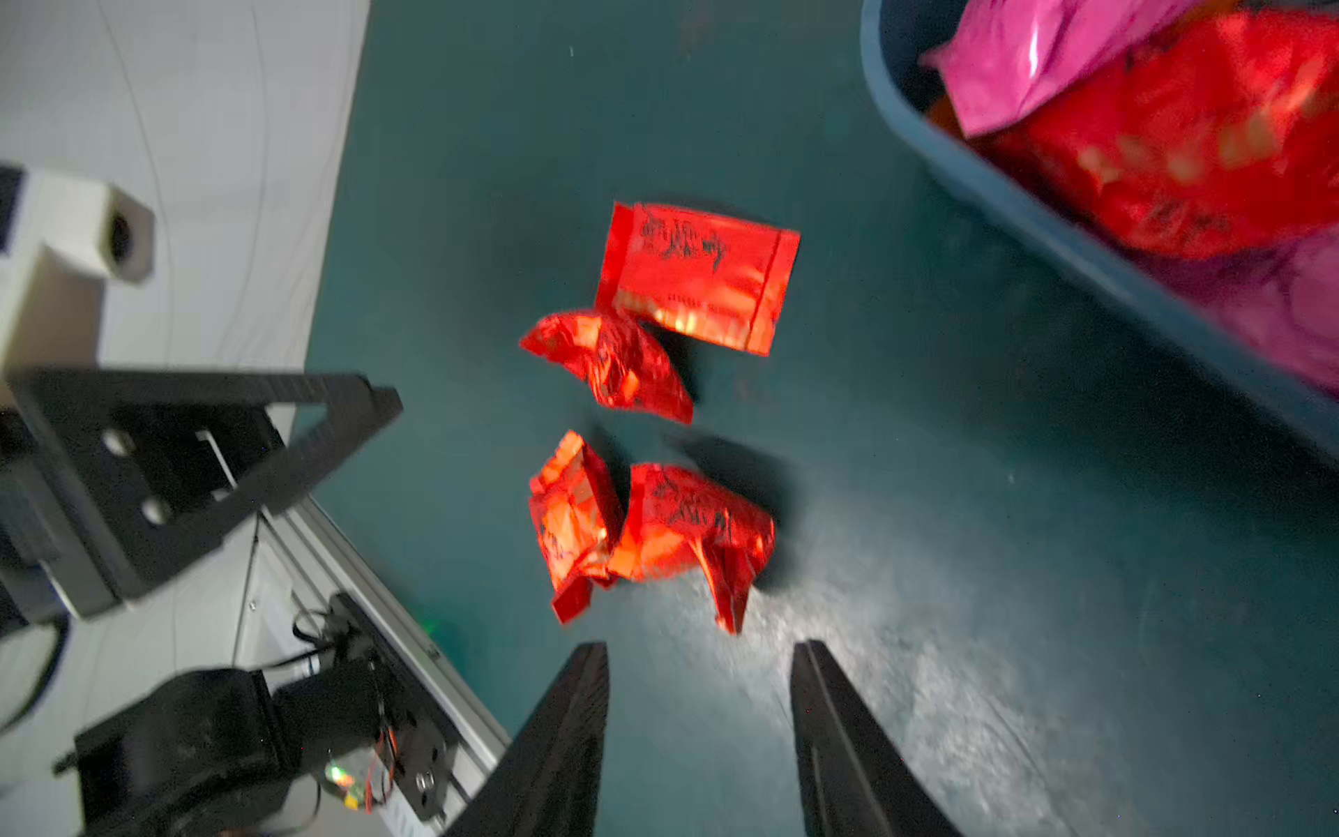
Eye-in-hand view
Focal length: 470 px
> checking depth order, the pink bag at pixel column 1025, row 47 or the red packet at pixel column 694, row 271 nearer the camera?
The pink bag
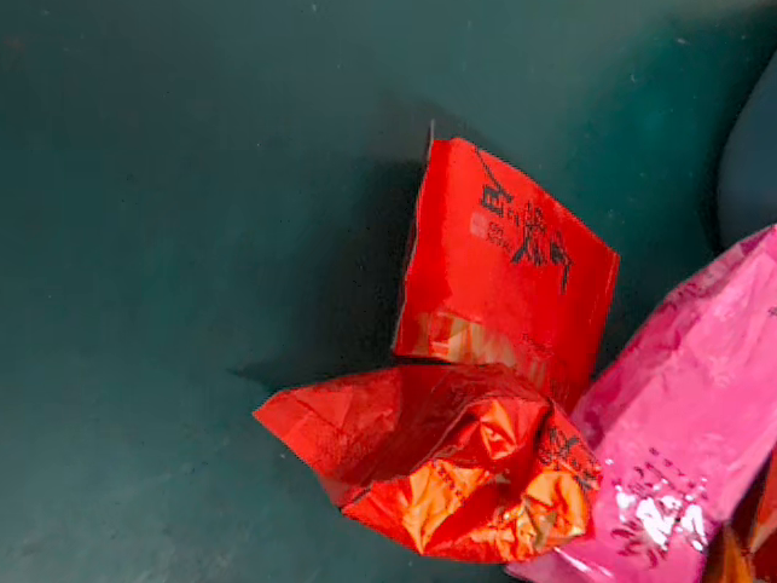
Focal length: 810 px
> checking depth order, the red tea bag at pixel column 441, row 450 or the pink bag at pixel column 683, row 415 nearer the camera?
The red tea bag
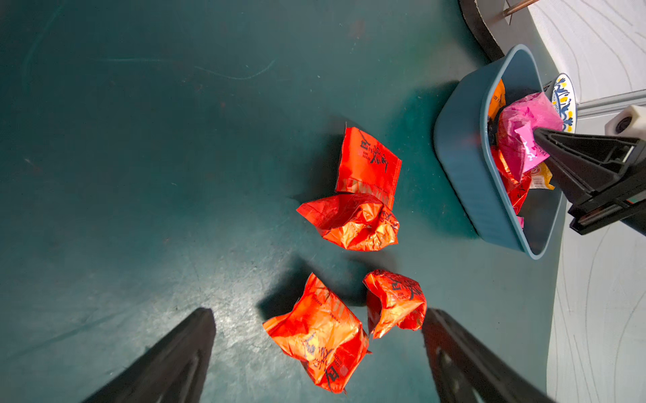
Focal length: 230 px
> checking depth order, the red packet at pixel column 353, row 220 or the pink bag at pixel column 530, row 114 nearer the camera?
The red packet
